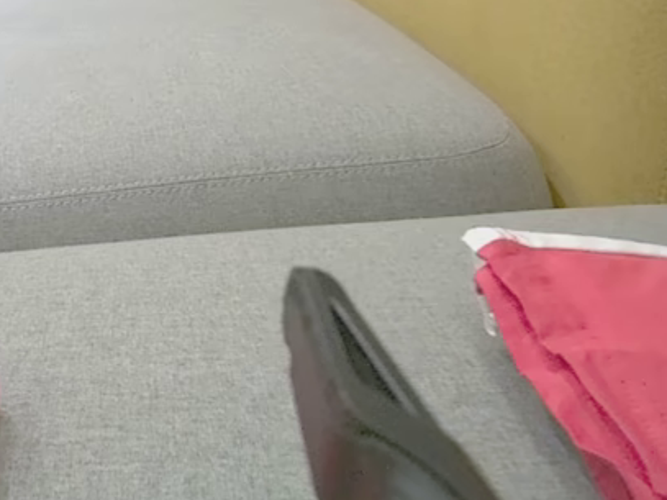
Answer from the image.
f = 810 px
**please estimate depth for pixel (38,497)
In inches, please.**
9.1 in

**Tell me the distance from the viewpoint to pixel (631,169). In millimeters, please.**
618 mm

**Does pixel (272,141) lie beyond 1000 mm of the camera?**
nope

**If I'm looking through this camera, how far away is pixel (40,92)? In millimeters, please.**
658 mm

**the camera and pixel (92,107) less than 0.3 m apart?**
nope

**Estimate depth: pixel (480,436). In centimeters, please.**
27.4 cm

